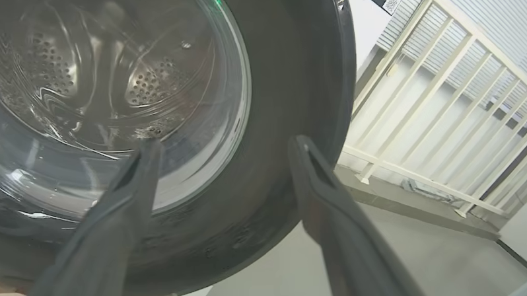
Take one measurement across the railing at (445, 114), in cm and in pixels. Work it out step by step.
Real size ≈ 90.5 cm
Edge pixels: (389, 180), (500, 51)
Size in pixels = √((500 − 389)² + (180 − 51)²) = 170 px
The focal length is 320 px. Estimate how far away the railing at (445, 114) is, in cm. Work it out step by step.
Distance = focal length × real size / size in pixels = 320 × 90.5 / 170 = 170.4 cm
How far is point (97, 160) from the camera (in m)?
0.41
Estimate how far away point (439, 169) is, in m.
2.00
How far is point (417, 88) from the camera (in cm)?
166.7
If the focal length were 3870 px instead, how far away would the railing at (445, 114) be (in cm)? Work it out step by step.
Distance = focal length × real size / size in pixels = 3870 × 90.5 / 170 = 2060.2 cm
